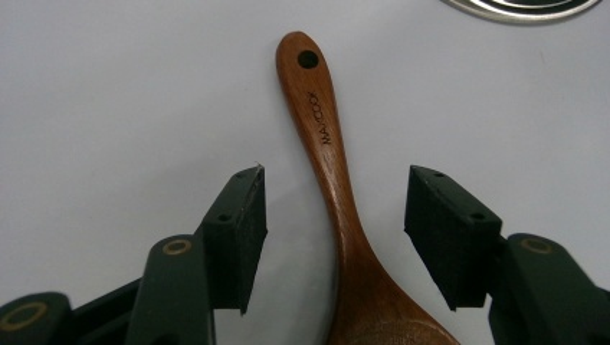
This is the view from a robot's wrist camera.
How far does the wooden spoon at (338, 209) lie from the point of view of this shot (cm)? It may not be in the frame, in which case answer unknown.

about 12.6cm

